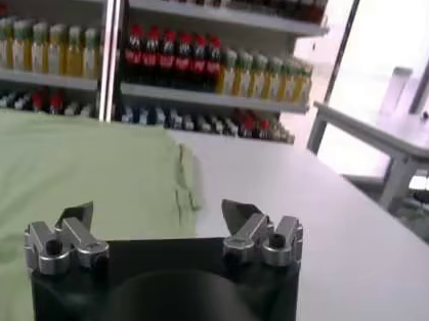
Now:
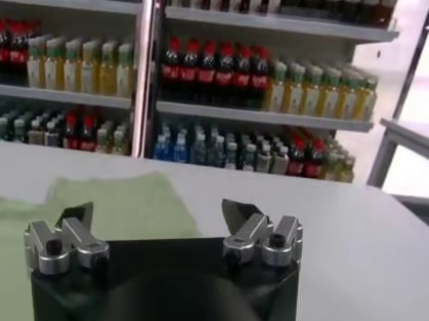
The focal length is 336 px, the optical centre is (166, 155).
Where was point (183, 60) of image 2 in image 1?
[146, 46]
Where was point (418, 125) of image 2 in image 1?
[341, 107]
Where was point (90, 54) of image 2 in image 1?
[57, 37]
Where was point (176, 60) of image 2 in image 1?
[139, 46]
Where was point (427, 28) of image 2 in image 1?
[349, 25]
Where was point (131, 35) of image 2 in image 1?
[97, 21]
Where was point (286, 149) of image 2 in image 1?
[236, 129]
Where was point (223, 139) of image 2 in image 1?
[182, 119]
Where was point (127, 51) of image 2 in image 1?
[93, 36]
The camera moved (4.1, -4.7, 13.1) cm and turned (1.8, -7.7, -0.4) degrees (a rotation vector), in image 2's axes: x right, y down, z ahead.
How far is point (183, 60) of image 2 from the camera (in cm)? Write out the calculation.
Match in image 1: (146, 46)
Lens distortion: small
With the camera's turn undone = (146, 46) rotated by (-1.8, 7.7, 0.4) degrees = (192, 57)
Disparity in x = 192 − 183 = 9 px, too small to triangulate
Depth by eye ≈ 130.1 cm
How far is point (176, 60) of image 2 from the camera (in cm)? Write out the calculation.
Match in image 1: (139, 46)
Lens distortion: small
With the camera's turn undone = (139, 46) rotated by (-1.8, 7.7, 0.4) degrees = (185, 58)
Disparity in x = 185 − 176 = 9 px, too small to triangulate
Depth by eye ≈ 129.7 cm
